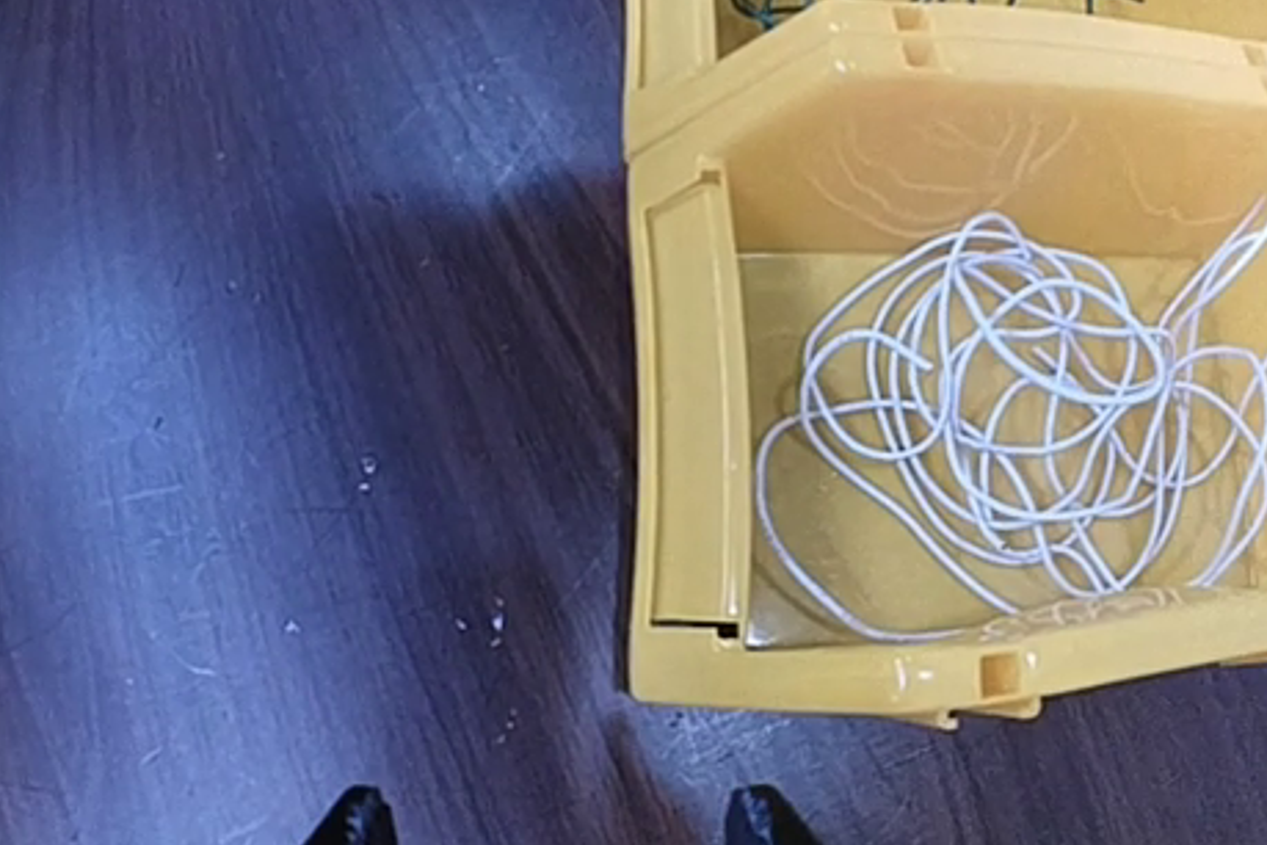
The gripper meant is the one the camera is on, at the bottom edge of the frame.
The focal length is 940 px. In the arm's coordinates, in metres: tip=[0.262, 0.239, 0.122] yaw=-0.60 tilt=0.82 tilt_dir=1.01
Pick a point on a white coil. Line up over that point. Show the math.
White coil: at (1072, 440)
Going straight down, the gripper lands at: (583, 774)
Offset right in the image ≈ 0.121 m
Offset up in the image ≈ 0.067 m
Image right, in the arm's axes = (cos(yaw), sin(yaw)) = (cos(-0.60), sin(-0.60)) = (0.825, -0.565)
Image up, in the arm's axes = (-sin(yaw), cos(yaw)) = (0.565, 0.825)
Move = offset right × image right + offset up × image up = 0.121 × (0.825, -0.565) + 0.067 × (0.565, 0.825) = (0.138, -0.013) m
Target = tip + move = (0.262, 0.239) + (0.138, -0.013) = (0.400, 0.226) m
Distance to move = √(0.138² + (-0.013)²) = 0.139 m
Lined up already (within 0.02 m)? 0.139 ≥ 0.02, so no
